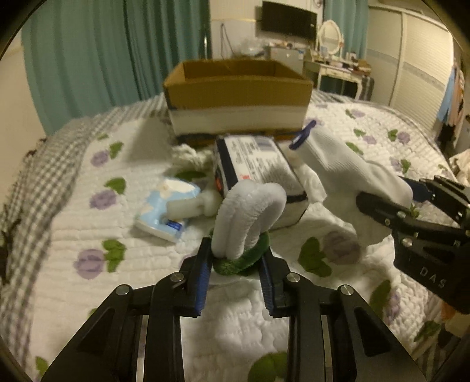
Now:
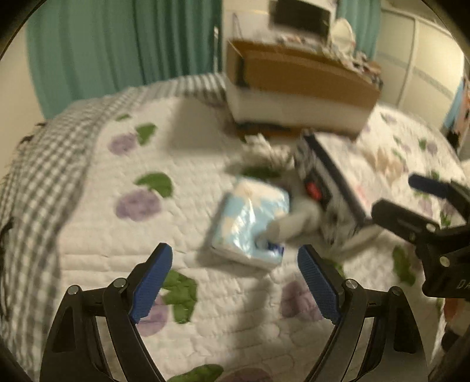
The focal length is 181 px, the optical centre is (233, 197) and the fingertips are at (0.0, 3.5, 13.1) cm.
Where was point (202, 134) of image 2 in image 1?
[153, 147]
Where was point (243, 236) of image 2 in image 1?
[151, 216]
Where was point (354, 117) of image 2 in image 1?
[288, 116]
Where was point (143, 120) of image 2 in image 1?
[116, 139]
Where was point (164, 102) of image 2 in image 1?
[133, 123]
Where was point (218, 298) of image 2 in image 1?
[136, 259]
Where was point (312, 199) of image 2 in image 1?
[215, 190]
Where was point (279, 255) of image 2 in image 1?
[176, 230]
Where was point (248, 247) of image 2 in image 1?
[155, 223]
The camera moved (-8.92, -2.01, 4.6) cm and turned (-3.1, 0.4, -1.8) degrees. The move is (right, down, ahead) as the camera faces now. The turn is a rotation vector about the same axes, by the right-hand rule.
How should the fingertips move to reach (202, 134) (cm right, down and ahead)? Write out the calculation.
In image 1: (153, 147)
Lens distortion: too large to triangulate
Depth ≈ 22.0 cm
Right of the camera ≈ -3.9 cm
Down from the camera ≈ -8.1 cm
From the fingertips = (right, down, depth) - fingertips = (-3.9, -8.1, 22.0) - (0.0, 3.5, 13.1) = (-3.9, -11.6, 8.9) cm
Is that point where the fingertips would close? no
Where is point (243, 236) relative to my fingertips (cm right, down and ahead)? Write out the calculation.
In image 1: (151, 216)
Lens distortion: too large to triangulate
Depth ≈ 12.1 cm
Right of the camera = (x - centre x) * depth / focal length = (243 - 233) * 12.1 / 181 = 0.7 cm
Down from the camera = (y - centre y) * depth / focal length = (236 - 197) * 12.1 / 181 = 2.6 cm
From the fingertips = (right, down, depth) - fingertips = (0.7, 2.6, 12.1) - (0.0, 3.5, 13.1) = (0.7, -0.9, -1.0) cm
Is that point where the fingertips would close? maybe
